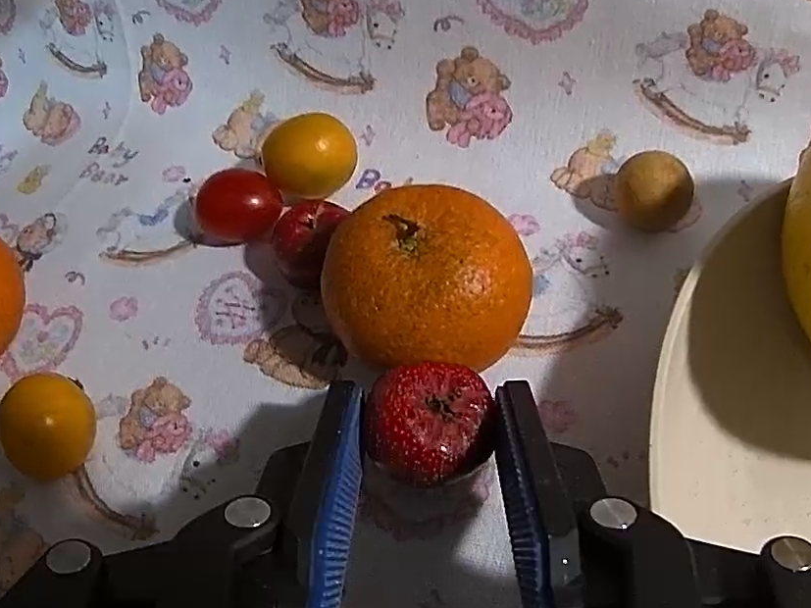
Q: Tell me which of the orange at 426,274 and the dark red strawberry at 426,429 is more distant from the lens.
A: orange
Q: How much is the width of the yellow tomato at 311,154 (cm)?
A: 2.9
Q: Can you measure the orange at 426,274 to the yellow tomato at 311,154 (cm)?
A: 7.3
